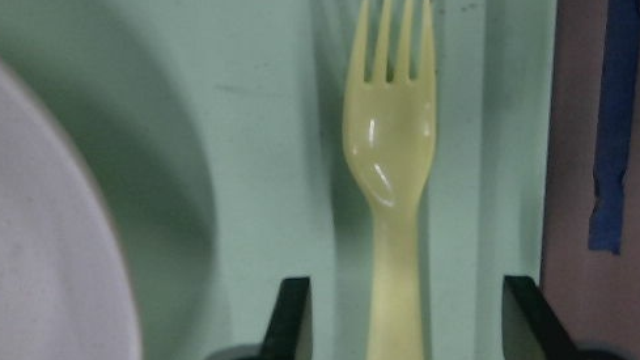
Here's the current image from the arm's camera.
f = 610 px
How much should the hand move up or down, in its own frame, to line up with the pale yellow fork in cm?
5.0 centimetres up.
Determine the axial distance between the fingertips and the pale yellow fork. [cm]
1.2 centimetres forward.
What's the horizontal offset of the pale yellow fork from the tool tip in this view in cm?
About 0.4 centimetres left.
